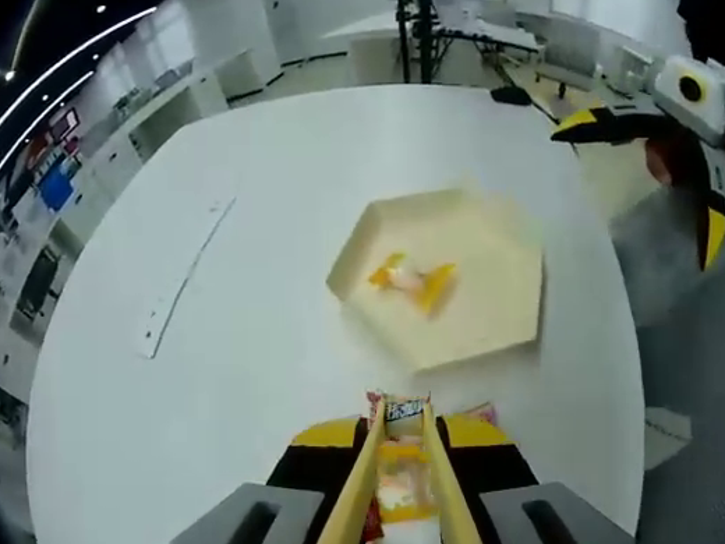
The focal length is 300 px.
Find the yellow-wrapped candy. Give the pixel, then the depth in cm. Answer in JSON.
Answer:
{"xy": [403, 488], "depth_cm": 17.4}

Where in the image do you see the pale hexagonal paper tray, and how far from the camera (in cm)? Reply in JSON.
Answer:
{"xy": [487, 327], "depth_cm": 25.0}

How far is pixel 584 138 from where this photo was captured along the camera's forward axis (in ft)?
0.610

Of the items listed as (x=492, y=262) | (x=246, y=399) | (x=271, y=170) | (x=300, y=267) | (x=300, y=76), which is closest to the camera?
(x=246, y=399)

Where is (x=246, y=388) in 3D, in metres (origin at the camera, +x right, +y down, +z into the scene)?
(-0.121, 0.114, 0.265)

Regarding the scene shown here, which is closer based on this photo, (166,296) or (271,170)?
(166,296)

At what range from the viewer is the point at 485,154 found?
411mm

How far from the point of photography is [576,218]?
30.9 cm

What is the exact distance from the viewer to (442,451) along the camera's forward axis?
73mm

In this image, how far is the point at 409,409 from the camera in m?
0.126

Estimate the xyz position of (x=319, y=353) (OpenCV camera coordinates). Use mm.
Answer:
(-42, 77, 273)

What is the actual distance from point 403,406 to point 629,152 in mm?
2716

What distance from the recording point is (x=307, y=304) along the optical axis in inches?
12.15

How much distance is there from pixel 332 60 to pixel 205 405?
15.528 ft

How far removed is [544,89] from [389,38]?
1.671m

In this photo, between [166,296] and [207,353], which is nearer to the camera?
[207,353]

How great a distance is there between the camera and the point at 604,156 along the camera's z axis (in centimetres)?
147.9

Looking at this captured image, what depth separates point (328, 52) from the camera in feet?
11.852

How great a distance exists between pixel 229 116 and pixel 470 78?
7.117 feet
